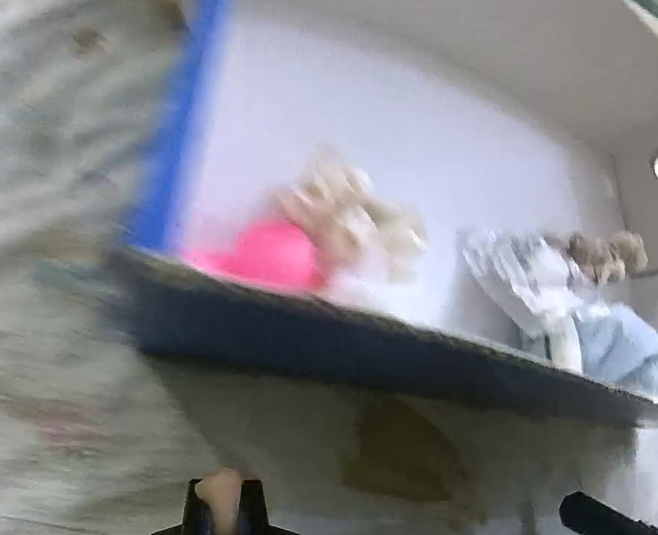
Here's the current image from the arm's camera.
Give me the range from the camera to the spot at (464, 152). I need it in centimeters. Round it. 26 cm
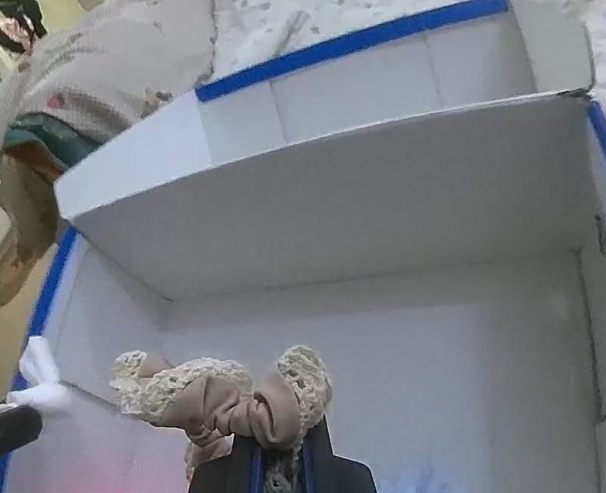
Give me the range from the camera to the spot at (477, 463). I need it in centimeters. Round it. 22 cm
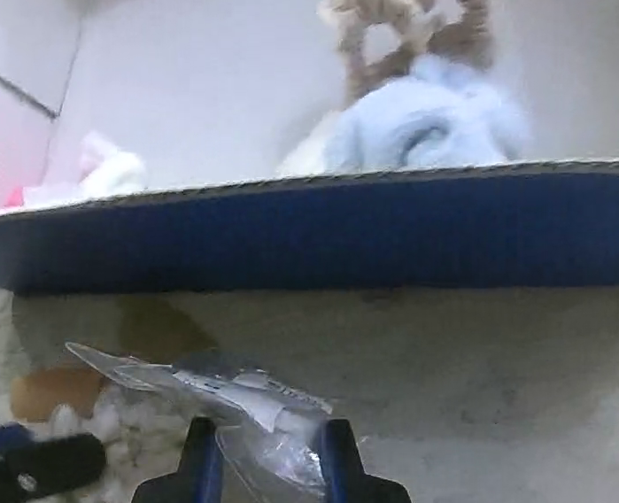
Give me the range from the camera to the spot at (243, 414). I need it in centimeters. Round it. 13 cm
